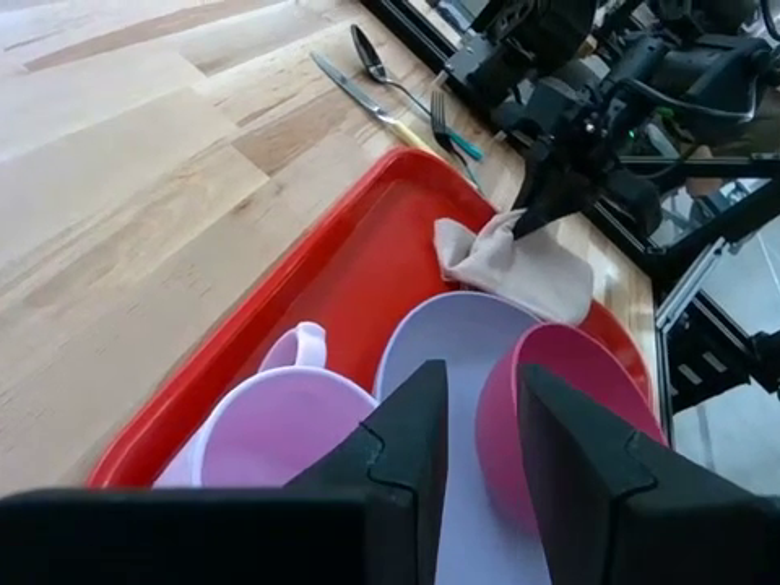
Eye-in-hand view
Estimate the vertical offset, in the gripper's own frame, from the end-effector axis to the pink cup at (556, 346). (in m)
Shift 0.105 m down.
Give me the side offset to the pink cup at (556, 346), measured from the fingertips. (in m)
From here, 0.070 m to the right.
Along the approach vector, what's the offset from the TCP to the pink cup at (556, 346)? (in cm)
About 24.2 cm.
